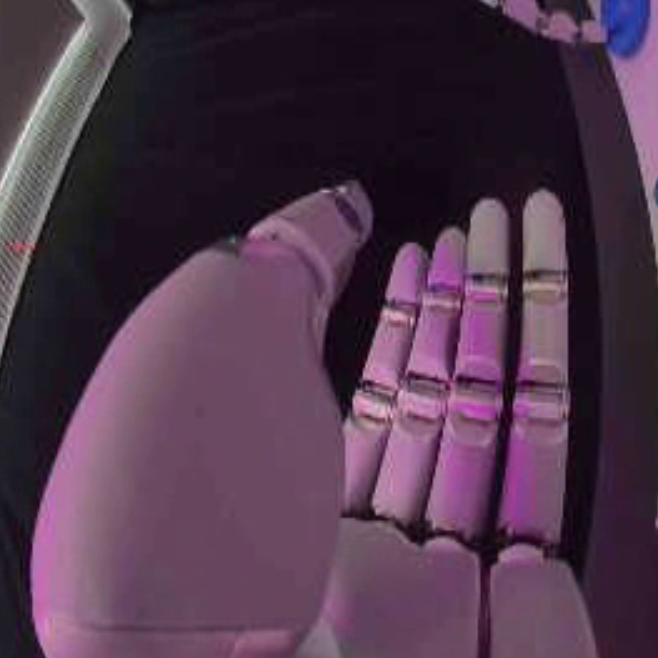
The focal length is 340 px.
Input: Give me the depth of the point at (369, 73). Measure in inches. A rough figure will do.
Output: Approx. 26 inches.
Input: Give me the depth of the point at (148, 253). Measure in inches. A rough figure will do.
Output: Approx. 28 inches.
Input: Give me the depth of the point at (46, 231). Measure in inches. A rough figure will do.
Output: Approx. 35 inches.
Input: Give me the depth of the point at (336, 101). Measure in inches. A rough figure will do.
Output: Approx. 26 inches.
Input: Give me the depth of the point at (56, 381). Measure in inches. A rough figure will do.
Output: Approx. 28 inches.
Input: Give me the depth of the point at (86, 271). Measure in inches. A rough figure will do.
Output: Approx. 30 inches.
